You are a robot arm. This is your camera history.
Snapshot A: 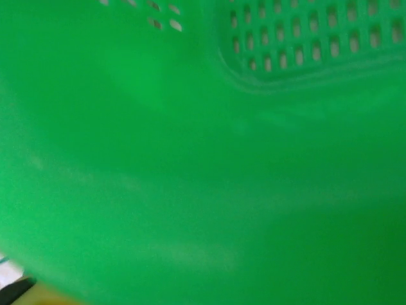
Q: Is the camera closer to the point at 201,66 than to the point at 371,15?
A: nope
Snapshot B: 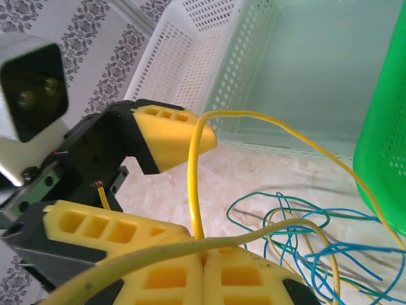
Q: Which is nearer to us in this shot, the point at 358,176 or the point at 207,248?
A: point at 207,248
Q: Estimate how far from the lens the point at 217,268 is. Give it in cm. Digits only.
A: 6.8
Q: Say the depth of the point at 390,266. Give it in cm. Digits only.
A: 25.7
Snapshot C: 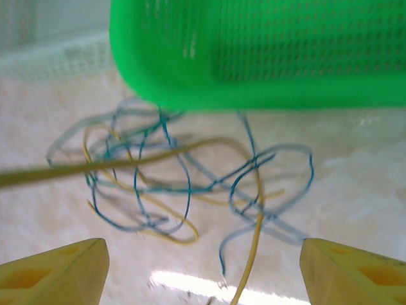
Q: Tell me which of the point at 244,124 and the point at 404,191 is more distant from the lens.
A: point at 244,124
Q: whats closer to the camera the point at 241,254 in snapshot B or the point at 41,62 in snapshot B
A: point at 241,254 in snapshot B
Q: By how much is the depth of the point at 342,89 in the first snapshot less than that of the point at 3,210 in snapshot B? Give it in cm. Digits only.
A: 3.0
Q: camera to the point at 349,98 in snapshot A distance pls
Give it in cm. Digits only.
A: 9.6
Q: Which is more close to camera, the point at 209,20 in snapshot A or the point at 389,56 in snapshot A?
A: point at 389,56 in snapshot A
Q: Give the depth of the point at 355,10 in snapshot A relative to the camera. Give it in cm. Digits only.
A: 9.5
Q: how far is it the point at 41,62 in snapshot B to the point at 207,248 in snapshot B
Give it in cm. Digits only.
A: 12.1
